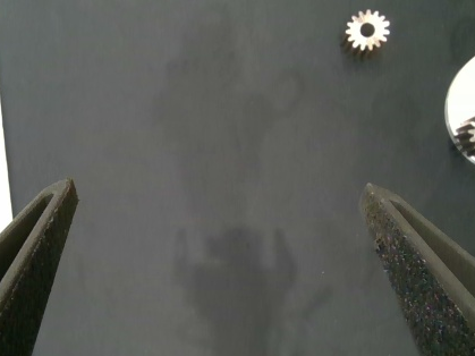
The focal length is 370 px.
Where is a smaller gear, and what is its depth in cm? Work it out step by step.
Location: (367, 32)
Edges: (347, 29), (388, 33)
Size in the image = sqrt((388 - 347)^2 + (33 - 29)^2) = 41 px
Physical size: about 4.0 cm
Distance = focal length * physical size / size in the image = 370 * 4.0 / 41 = 36.1 cm
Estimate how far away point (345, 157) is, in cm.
40.3
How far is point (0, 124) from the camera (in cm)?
45.7
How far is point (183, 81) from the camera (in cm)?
42.8
